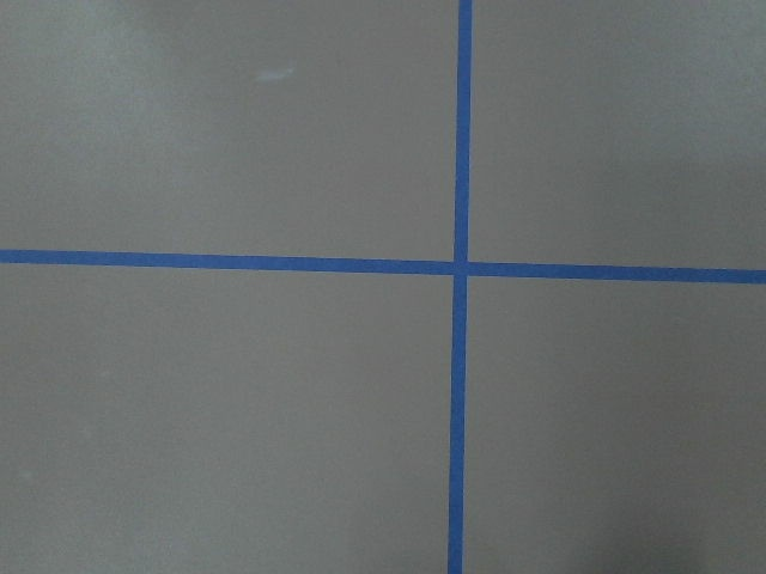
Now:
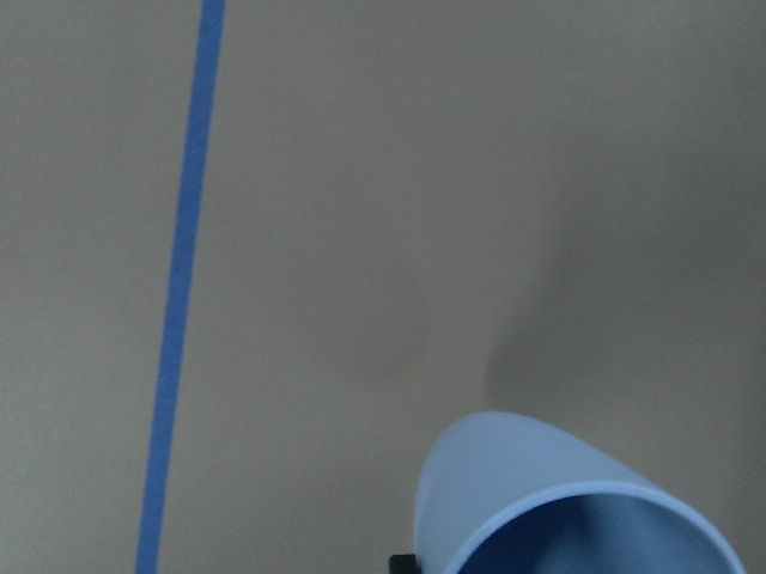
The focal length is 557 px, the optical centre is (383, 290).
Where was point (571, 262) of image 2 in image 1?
out of view
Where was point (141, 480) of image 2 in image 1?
out of view
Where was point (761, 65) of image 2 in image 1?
out of view
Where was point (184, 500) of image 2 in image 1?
out of view
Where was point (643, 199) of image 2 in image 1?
out of view
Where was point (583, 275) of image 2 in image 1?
out of view
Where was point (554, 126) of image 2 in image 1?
out of view
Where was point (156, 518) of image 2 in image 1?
out of view
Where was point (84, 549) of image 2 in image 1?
out of view
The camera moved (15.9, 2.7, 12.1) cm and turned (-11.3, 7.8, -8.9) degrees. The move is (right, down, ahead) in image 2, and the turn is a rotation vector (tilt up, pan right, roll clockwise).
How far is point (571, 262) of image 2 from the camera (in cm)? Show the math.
In image 1: out of view, so can't triangulate
Estimated depth ≈ 30.6 cm
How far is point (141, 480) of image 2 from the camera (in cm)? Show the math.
In image 1: out of view, so can't triangulate
Estimated depth ≈ 29.7 cm
